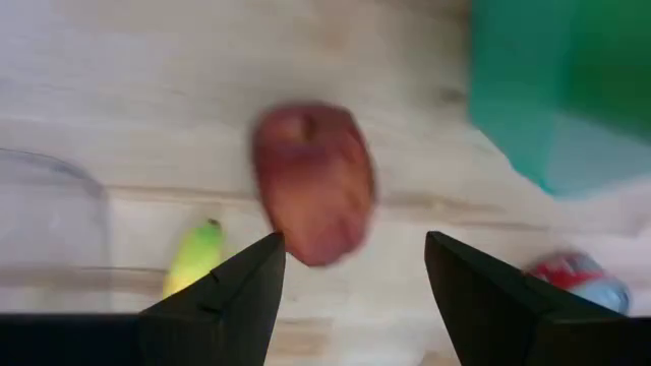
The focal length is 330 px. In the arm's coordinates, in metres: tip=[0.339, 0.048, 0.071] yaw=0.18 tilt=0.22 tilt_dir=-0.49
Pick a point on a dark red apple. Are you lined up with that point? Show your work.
Dark red apple: at (312, 164)
Where the gripper would land: (335, 185)
Gap right in the image ≈ -0.009 m
Gap up in the image ≈ 0.010 m
Image right, in the arm's axes = (cos(yaw), sin(yaw)) = (cos(0.18), sin(0.18)) = (0.984, 0.179)
Image up, in the arm's axes = (-sin(yaw), cos(yaw)) = (-0.179, 0.984)
Move = gap right * image right + gap up * image up = -0.009 * (0.984, 0.179) + 0.010 * (-0.179, 0.984) = (-0.011, 0.008) m
Goal = tip + move = (0.339, 0.048) + (-0.011, 0.008) = (0.328, 0.056) m
Length of the move = sqrt((-0.011)^2 + 0.008^2) = 0.014 m
Lined up (within 0.02 m)? 0.014 < 0.02, so yes
